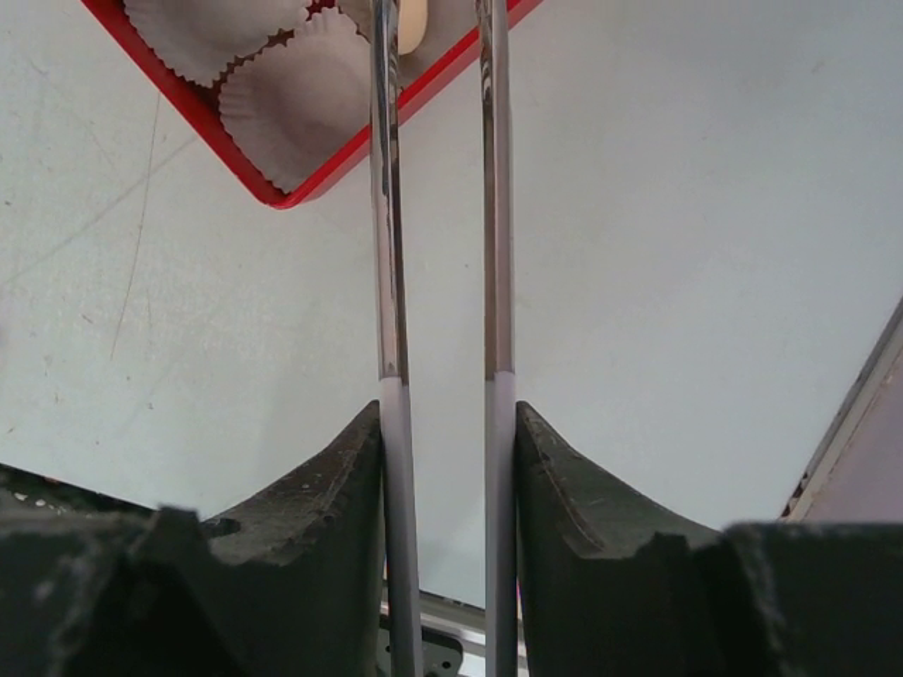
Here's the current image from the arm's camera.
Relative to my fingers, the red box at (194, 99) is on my left.
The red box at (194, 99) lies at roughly 29.6 cm from the camera.
